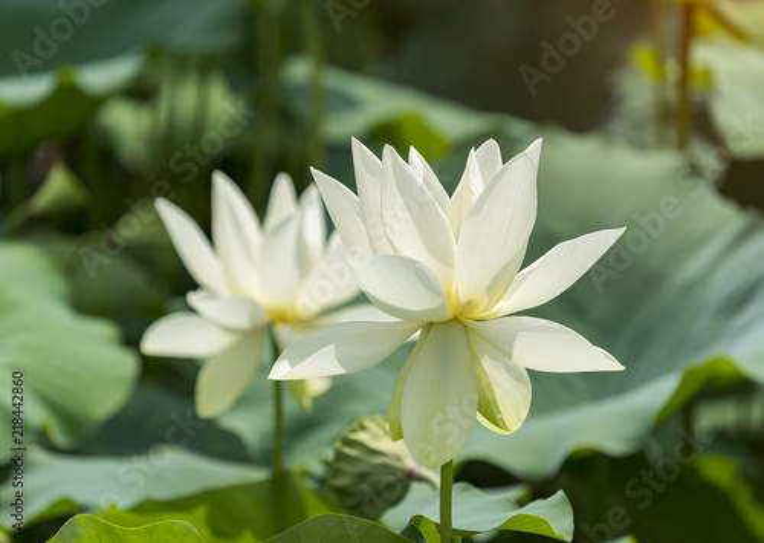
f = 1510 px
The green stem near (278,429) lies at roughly 46.2 in from the camera.
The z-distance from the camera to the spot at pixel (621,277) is 67.6 in.
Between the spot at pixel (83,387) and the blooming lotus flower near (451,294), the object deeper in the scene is the spot at pixel (83,387).
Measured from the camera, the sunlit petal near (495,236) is 34.1 in away.
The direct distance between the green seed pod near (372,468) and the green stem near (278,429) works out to 8.1 in.
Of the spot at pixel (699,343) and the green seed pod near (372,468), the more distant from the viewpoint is the spot at pixel (699,343).
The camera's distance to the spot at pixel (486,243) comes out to 34.1 in.
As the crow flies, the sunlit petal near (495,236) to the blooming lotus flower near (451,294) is 1.7 in.
